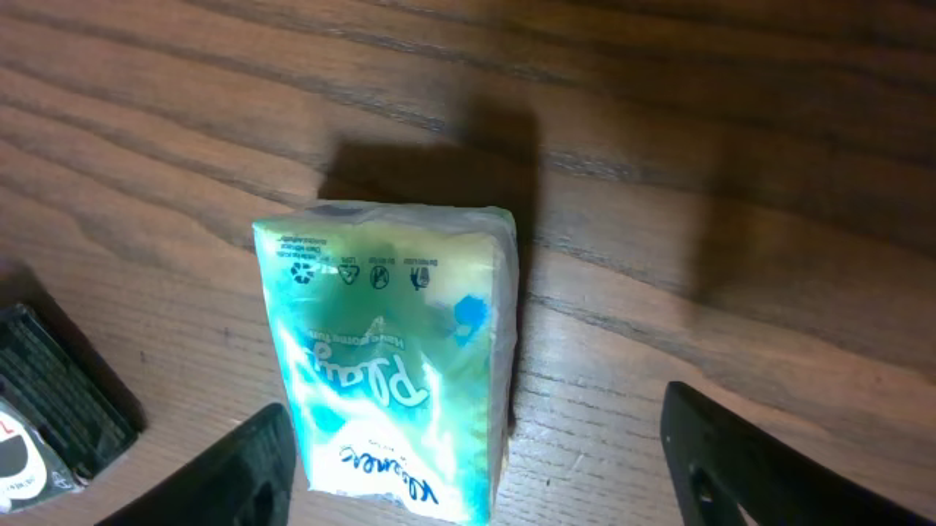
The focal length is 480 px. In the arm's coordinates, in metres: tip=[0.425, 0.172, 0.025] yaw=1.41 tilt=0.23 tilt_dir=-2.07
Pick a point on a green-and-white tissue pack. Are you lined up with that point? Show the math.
Green-and-white tissue pack: pixel (391, 275)
Going straight down, the gripper lands at: (466, 425)
Gap right in the picture ≈ -0.014 m
Gap up in the picture ≈ 0.032 m
Picture right, in the arm's axes = (cos(yaw), sin(yaw)) = (cos(1.41), sin(1.41)) = (0.160, 0.987)
Picture up, in the arm's axes = (-sin(yaw), cos(yaw)) = (-0.987, 0.160)
Move = gap right · picture right + gap up · picture up = -0.014 · (0.160, 0.987) + 0.032 · (-0.987, 0.160) = (-0.034, -0.009) m
Goal = tip + move = (0.425, 0.172) + (-0.034, -0.009) = (0.391, 0.163) m
Length of the move = √((-0.034)² + (-0.009)²) = 0.035 m
Lined up (within 0.02 m)? 0.035 ≥ 0.02, so no
